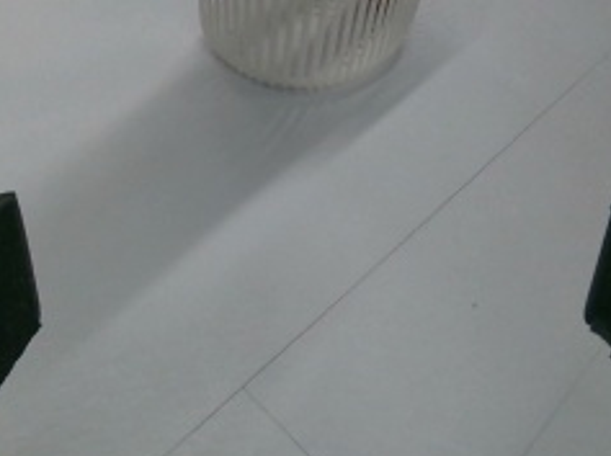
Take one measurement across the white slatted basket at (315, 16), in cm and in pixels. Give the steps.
True span ≈ 11.1 cm
Opposite edges: (202, 23), (411, 23)
Span in pixels = 411 - 202 = 209 px
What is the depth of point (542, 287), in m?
0.250
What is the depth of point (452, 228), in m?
0.264
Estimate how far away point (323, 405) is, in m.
0.215
